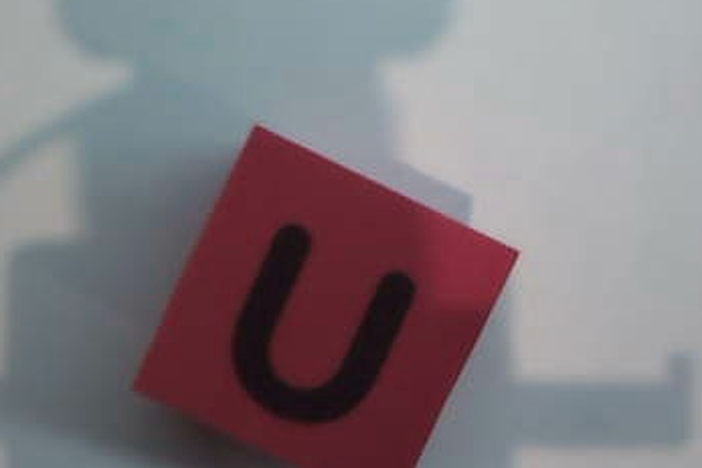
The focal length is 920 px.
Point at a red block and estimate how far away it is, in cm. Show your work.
Pixel: (330, 306)
Edges: (193, 255), (454, 381)
Size in pixels = √((454 − 193)² + (381 − 255)²) = 290 px
Physical size ≈ 4.9 cm
Distance = focal length × physical size / size in pixels = 920 × 4.9 / 290 = 15.5 cm
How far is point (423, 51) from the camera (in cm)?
20.6
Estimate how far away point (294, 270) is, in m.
0.15
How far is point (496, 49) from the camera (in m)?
0.20
